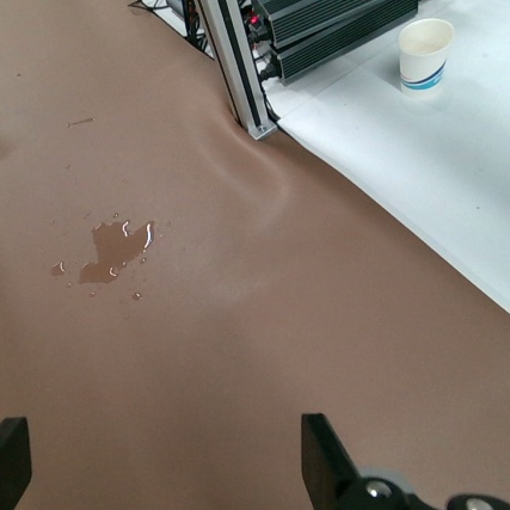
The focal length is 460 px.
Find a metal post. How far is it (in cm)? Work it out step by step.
Location: (231, 60)
Edge pixels: (214, 54), (248, 43)
Size in pixels = sqrt((248 - 214)^2 + (54 - 43)^2) = 36 px
Physical size ≈ 4.6 cm
Distance = focal length * physical size / size in pixels = 460 * 4.6 / 36 = 58.8 cm
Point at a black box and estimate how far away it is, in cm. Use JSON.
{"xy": [338, 11], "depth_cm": 68.6}
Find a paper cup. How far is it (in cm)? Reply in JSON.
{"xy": [426, 53], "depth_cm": 59.7}
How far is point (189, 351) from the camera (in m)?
0.574
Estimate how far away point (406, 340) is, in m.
0.497
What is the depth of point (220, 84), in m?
0.790
